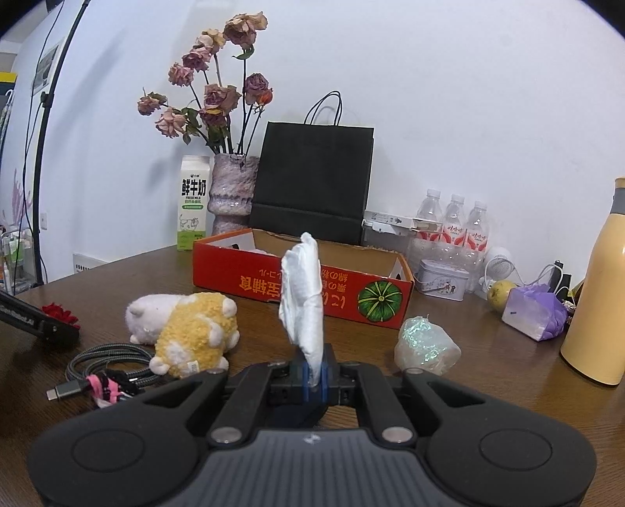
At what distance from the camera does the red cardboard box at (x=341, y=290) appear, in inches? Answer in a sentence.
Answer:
Along the camera's viewing axis, the red cardboard box at (x=341, y=290) is 15.0 in out.
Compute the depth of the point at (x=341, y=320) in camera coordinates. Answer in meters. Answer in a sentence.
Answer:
Seen from the camera, the point at (x=341, y=320) lies at a depth of 0.388 m.
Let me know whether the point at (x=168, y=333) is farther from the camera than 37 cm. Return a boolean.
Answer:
False
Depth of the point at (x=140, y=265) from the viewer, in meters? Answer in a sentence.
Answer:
The camera sees the point at (x=140, y=265) at a depth of 0.496 m.
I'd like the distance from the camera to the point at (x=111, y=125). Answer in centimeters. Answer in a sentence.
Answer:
The z-distance from the camera to the point at (x=111, y=125) is 79.4 cm.
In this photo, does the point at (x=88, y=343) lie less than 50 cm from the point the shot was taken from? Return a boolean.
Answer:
True
